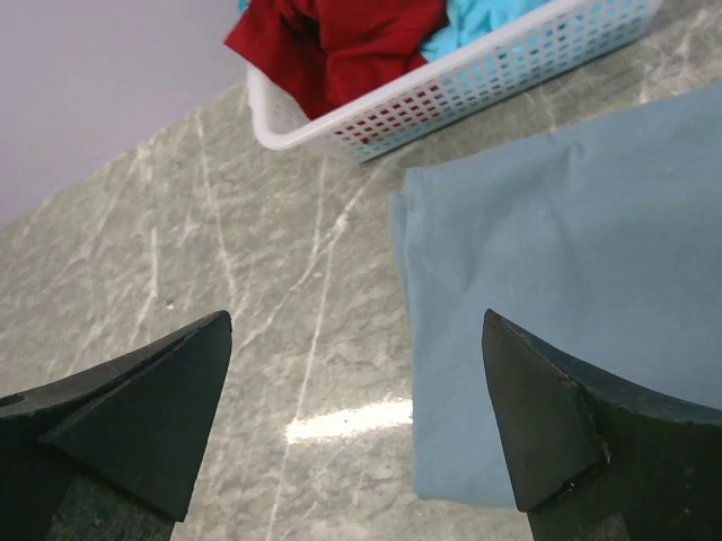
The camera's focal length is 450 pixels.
Give me the range from the camera to the spot at [634, 175]. (Unit: inches) Digits only.
11.0
Find the distance between the spot at [530, 111] and the camera. (Unit: inches) Digits only.
14.7
Looking at this photo, what's the depth of the spot at [222, 237] in inches? Digits only.
19.8
Which object, the spot at [121, 115] or the spot at [334, 312], has more distance to the camera?
spot at [121, 115]
Need depth of the spot at [319, 245] from the camera. (Unit: inches) Digits only.
17.0
If I'm looking through this camera, how far away is the spot at [271, 311] in inches? Digits only.
17.1
